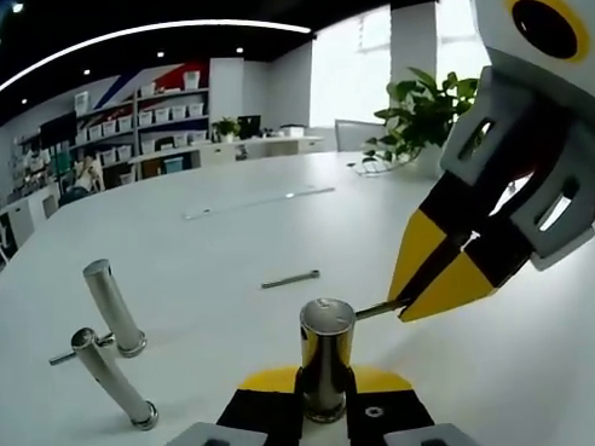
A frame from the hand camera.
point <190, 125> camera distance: 4.54 m.
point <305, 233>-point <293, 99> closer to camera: Point <305, 233>.
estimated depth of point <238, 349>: 0.14 m.
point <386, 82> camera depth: 2.86 m.
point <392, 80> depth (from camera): 2.58 m.
